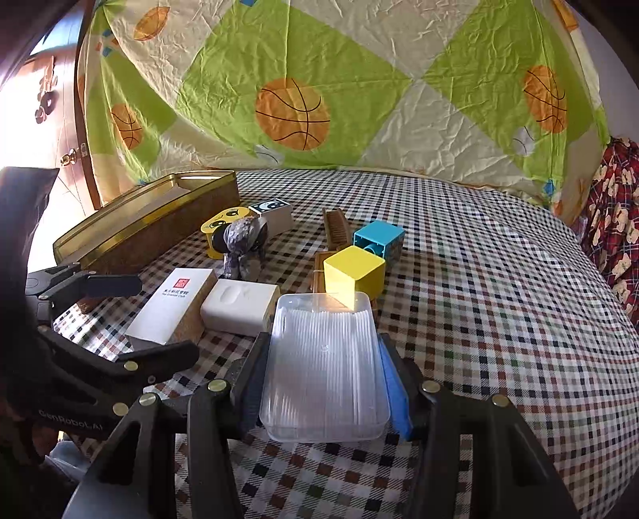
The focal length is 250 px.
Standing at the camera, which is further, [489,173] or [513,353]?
[489,173]

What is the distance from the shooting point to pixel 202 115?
0.425m

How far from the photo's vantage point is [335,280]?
0.513ft

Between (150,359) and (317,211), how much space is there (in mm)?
265

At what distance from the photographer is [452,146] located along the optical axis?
37.7cm

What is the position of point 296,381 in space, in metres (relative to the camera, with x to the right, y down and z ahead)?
(-0.011, 0.046, 0.099)

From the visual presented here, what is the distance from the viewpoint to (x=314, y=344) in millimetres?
111

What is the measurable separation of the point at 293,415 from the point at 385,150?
46.3cm

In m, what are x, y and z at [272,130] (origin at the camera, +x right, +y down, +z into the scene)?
(-0.100, -0.290, 0.425)

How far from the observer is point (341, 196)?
1.186 ft

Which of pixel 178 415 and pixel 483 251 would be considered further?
pixel 483 251

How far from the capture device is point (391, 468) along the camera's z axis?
8.6cm

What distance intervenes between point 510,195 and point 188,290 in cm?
54.9

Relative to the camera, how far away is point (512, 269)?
0.208 meters

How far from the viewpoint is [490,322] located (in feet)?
0.508

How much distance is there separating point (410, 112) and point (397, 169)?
4.82 inches

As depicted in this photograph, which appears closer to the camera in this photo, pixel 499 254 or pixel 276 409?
pixel 276 409
